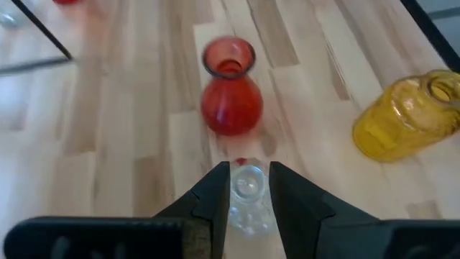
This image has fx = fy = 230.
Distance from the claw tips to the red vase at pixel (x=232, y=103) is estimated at twelve centimetres.
